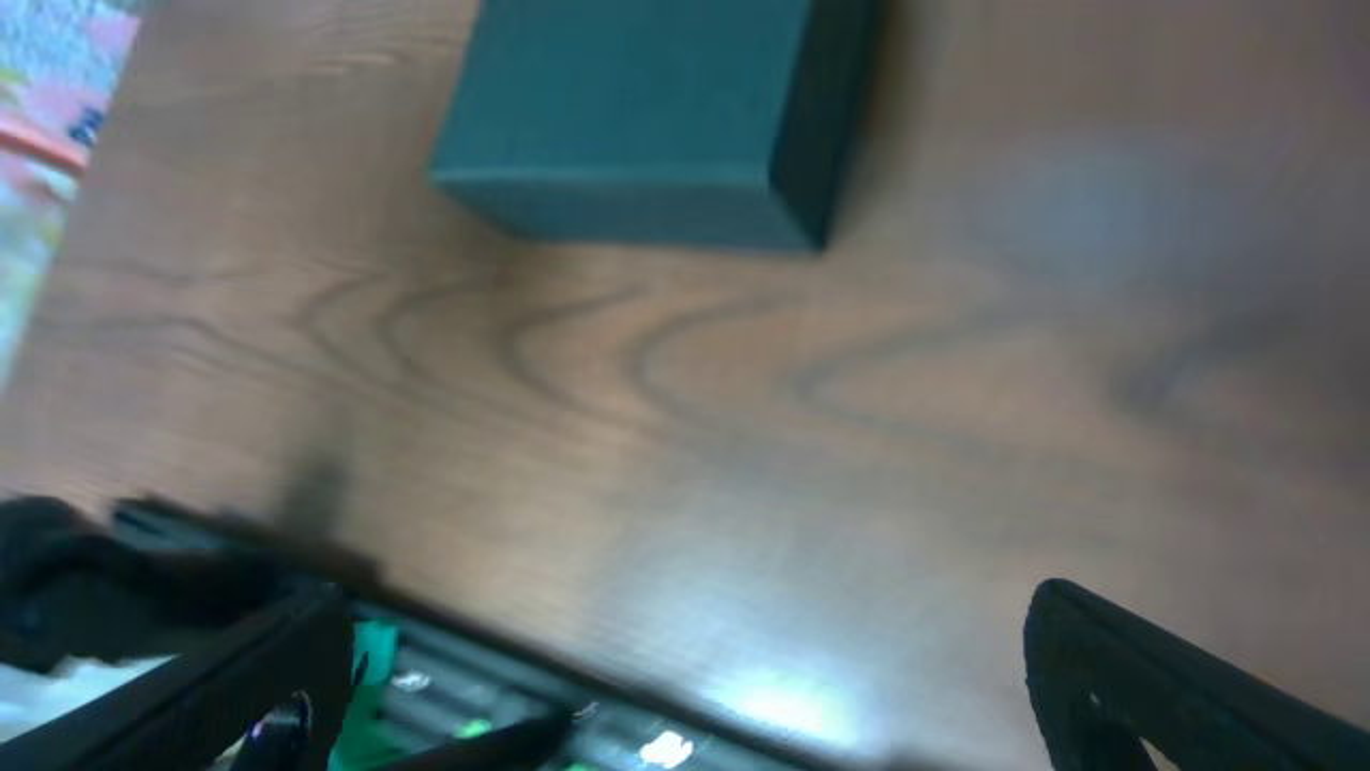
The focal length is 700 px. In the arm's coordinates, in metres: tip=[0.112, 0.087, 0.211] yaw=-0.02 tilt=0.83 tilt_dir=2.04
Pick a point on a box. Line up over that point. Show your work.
Box: at (649, 127)
Where the gripper would land: (928, 599)
Error right in the picture ≈ -0.087 m
Error up in the picture ≈ 0.198 m
Picture right, in the arm's axes = (cos(yaw), sin(yaw)) = (cos(-0.02), sin(-0.02)) = (1.000, -0.020)
Picture up, in the arm's axes = (-sin(yaw), cos(yaw)) = (0.020, 1.000)
Move = error right × picture right + error up × picture up = -0.087 × (1.000, -0.020) + 0.198 × (0.020, 1.000) = (-0.083, 0.200) m
Goal = tip + move = (0.112, 0.087) + (-0.083, 0.200) = (0.029, 0.287) m
Distance to move = √((-0.083)² + 0.200²) = 0.217 m
Lined up before the move (within 0.02 m)? 0.217 ≥ 0.02, so no
